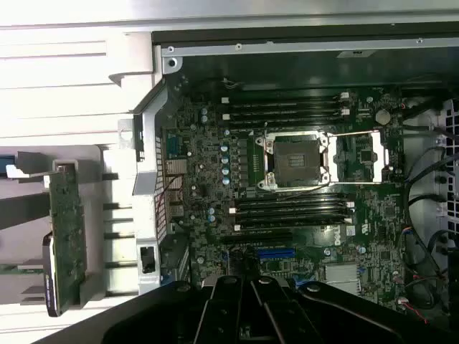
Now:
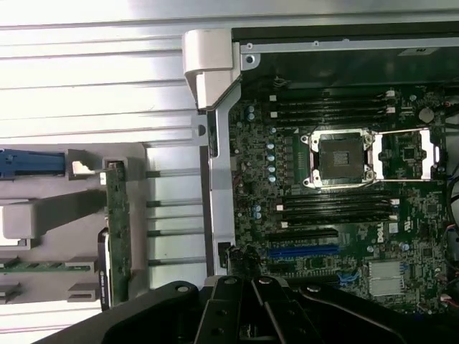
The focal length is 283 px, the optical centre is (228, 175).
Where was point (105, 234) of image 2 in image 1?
[50, 237]
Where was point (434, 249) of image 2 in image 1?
[392, 252]
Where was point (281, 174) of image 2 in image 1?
[236, 176]
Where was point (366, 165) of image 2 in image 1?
[322, 168]
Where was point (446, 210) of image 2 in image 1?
[404, 212]
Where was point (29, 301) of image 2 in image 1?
out of view
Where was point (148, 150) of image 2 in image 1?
[105, 152]
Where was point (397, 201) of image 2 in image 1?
[352, 203]
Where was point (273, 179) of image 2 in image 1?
[227, 182]
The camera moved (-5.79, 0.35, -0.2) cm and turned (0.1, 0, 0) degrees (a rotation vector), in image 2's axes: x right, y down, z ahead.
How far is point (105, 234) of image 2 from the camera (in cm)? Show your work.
Same point in image 1: (50, 237)
Lens distortion: small
With the camera's turn undone = (50, 237) rotated by (-0.1, 0, 0) degrees = (50, 238)
Disparity in x = 50 − 105 = -55 px
Pixels from centre = 50 − 228 = -178 px
Depth = (focal length × move right − pixels from centre × move ahead) ÷ disparity = (283 × (-5.79) − (-178) × (-0.2)) ÷ (-55) = (-1638.57 − 35.6) ÷ (-55) = -1674.17 ÷ (-55) = 30.4 cm
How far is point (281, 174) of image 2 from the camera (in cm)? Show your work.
Same point in image 1: (236, 176)
Lens distortion: small
With the camera's turn undone = (236, 176) rotated by (-0.1, 0, 0) degrees = (236, 176)
Disparity in x = 236 − 281 = -45 px
Pixels from centre = 236 − 228 = 8 px
Depth = (focal length × move right − pixels from centre × move ahead) ÷ disparity = (283 × (-5.79) − 8 × (-0.2)) ÷ (-45) = (-1638.57 − (-1.6)) ÷ (-45) = -1636.97 ÷ (-45) = 36.4 cm
